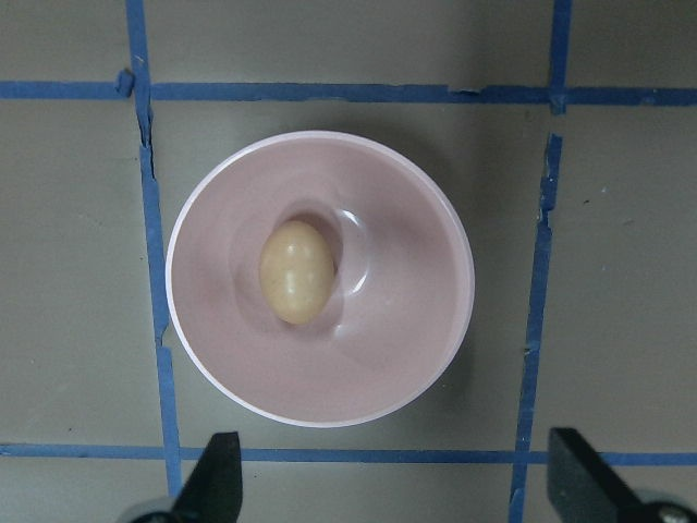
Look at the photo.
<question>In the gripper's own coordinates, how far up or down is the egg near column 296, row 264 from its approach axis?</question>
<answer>4.4 cm up</answer>
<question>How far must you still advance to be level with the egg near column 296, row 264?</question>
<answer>11.9 cm</answer>
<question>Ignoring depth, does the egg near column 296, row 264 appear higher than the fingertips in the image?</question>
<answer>yes</answer>
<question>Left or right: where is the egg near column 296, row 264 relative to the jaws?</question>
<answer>left</answer>
